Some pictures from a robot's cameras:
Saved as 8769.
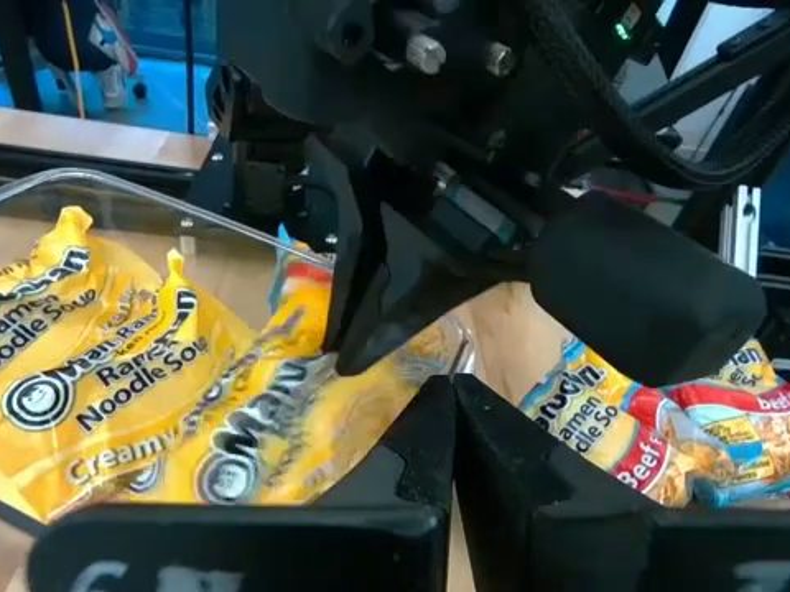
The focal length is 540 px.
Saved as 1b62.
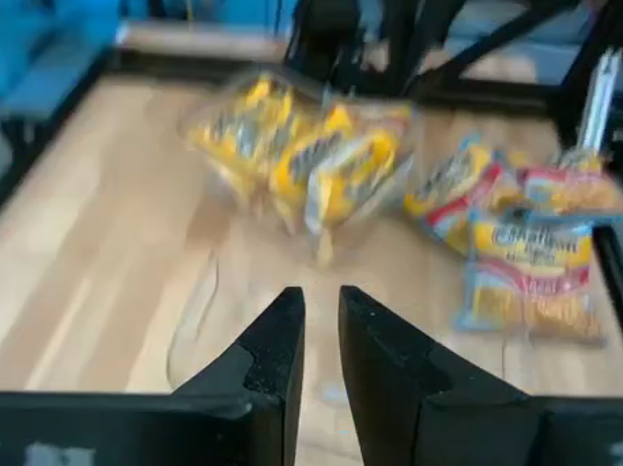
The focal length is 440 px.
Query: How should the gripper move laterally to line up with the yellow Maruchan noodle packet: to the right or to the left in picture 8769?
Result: Left.
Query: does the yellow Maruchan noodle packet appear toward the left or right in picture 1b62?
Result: Right.
